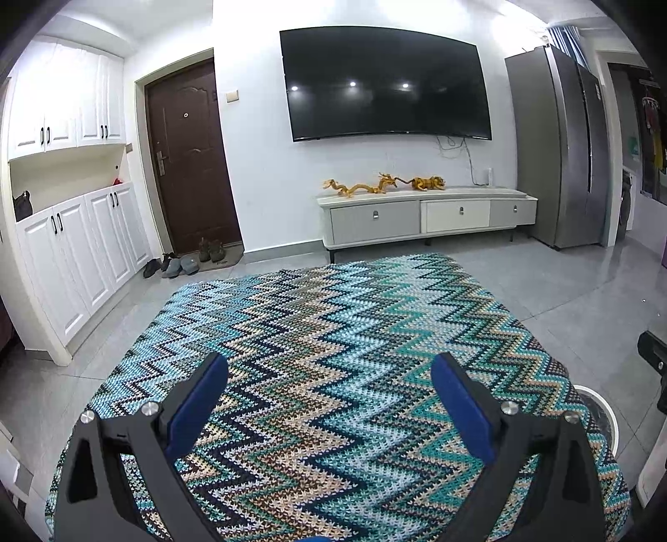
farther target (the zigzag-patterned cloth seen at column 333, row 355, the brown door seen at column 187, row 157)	brown door
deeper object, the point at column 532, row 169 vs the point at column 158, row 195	point at column 158, row 195
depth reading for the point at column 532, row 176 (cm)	154.3
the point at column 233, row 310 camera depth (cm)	40.1
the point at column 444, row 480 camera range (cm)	13.4
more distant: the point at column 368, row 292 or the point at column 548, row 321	point at column 548, row 321
